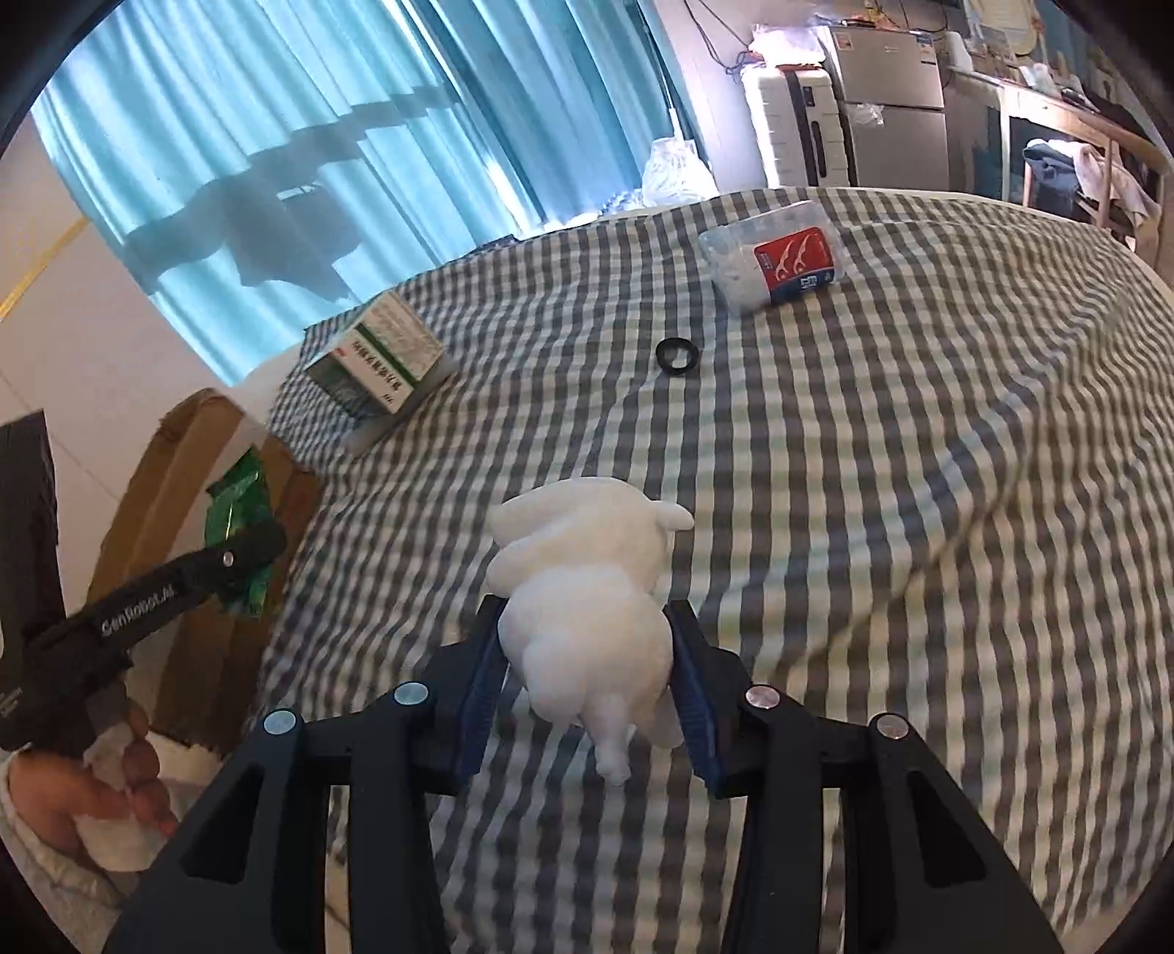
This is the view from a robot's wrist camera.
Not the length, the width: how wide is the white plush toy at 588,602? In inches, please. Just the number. 1.5
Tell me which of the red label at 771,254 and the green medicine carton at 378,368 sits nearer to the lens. red label
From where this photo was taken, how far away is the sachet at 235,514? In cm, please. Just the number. 16.3
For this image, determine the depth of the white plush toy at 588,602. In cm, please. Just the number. 9.6
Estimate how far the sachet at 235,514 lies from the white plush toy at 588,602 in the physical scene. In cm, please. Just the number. 17.7
